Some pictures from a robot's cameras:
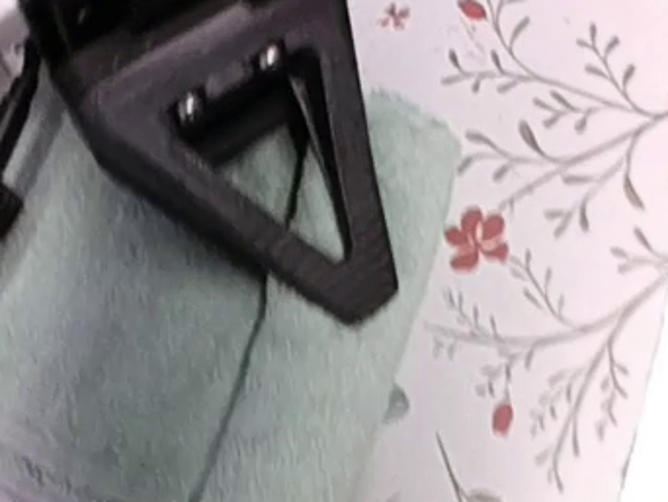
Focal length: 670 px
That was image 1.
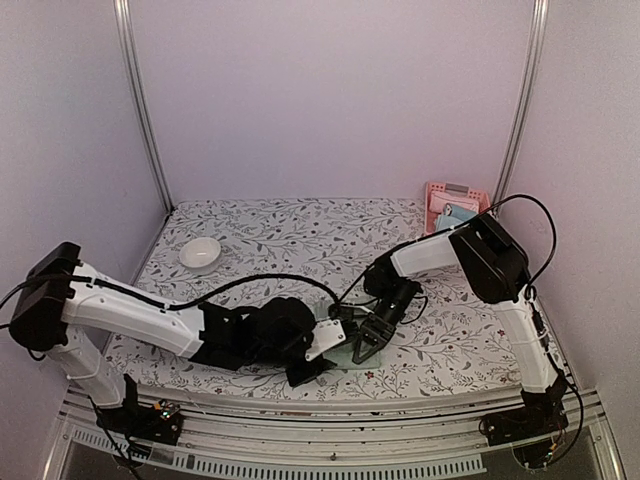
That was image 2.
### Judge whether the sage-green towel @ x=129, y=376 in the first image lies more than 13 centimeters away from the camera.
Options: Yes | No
Yes

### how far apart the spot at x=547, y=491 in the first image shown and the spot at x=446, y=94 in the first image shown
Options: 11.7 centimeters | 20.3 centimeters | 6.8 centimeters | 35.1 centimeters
11.7 centimeters

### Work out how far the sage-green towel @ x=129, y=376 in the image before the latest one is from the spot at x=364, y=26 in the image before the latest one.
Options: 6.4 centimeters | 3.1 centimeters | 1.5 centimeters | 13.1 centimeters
13.1 centimeters

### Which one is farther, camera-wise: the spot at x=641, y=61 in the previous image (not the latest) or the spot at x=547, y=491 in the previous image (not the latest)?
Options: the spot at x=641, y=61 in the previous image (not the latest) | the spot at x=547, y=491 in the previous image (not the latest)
the spot at x=641, y=61 in the previous image (not the latest)

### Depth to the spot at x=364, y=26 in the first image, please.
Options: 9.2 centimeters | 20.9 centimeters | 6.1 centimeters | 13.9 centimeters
20.9 centimeters

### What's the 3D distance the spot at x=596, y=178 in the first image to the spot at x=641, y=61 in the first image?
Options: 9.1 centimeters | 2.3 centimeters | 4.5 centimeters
4.5 centimeters

